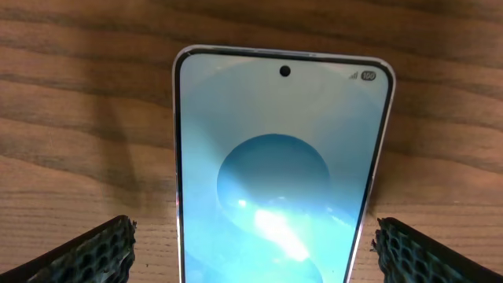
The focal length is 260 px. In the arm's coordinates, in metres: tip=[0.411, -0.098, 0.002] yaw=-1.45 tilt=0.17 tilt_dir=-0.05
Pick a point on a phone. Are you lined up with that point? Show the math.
Phone: at (274, 157)
Spot straight below the gripper: (250, 226)
Gap right in the image ≈ 0.008 m
Gap up in the image ≈ 0.028 m
Image right, in the arm's axes = (cos(yaw), sin(yaw)) = (cos(-1.45), sin(-1.45)) = (0.121, -0.993)
Image up, in the arm's axes = (-sin(yaw), cos(yaw)) = (0.993, 0.121)
Move = gap right * image right + gap up * image up = 0.008 * (0.121, -0.993) + 0.028 * (0.993, 0.121) = (0.029, -0.005) m
Target = tip + move = (0.411, -0.098) + (0.029, -0.005) = (0.440, -0.103) m
Length of the move = sqrt(0.029^2 + (-0.005)^2) = 0.029 m
Lined up (within 0.02 m)? 0.029 >= 0.02, so no
